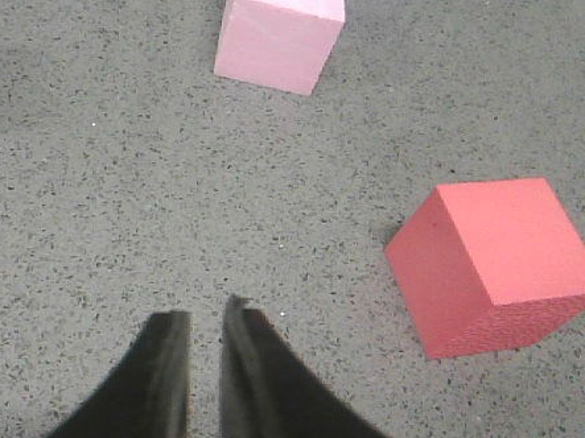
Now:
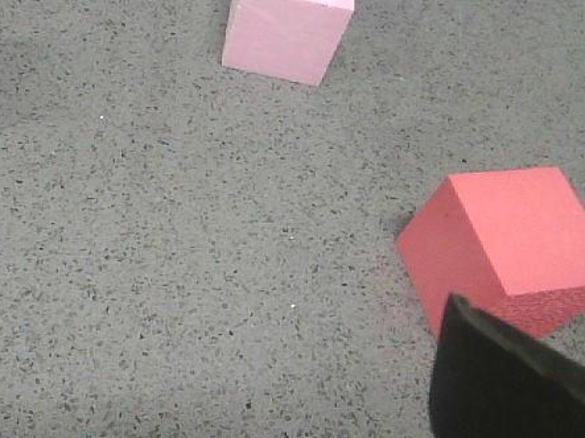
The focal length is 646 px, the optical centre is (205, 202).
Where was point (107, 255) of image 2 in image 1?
[98, 262]
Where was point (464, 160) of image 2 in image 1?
[452, 170]
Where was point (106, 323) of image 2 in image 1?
[95, 331]
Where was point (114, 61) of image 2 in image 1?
[106, 69]
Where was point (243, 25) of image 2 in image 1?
[235, 35]
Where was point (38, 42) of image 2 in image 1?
[31, 50]
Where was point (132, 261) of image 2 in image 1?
[123, 269]
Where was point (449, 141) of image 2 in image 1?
[438, 152]
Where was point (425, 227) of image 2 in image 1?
[414, 237]
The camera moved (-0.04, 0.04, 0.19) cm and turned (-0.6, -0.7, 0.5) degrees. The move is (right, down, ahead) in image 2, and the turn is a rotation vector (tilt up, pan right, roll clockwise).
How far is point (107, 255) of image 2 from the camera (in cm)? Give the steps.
Same point in image 1: (98, 262)
Lens distortion: small
Without the rotation = (98, 262) rotated by (0.6, 0.7, -0.5) degrees = (107, 256)
Shift in y = 256 - 255 = 1 px, too small to triangulate
Depth by eye ≈ 30.8 cm
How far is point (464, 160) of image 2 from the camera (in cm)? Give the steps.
Same point in image 1: (452, 170)
Lens distortion: small
Without the rotation = (452, 170) rotated by (0.6, 0.7, -0.5) degrees = (461, 161)
Shift in x = 461 - 464 = -3 px, too small to triangulate
Depth by eye ≈ 38.6 cm
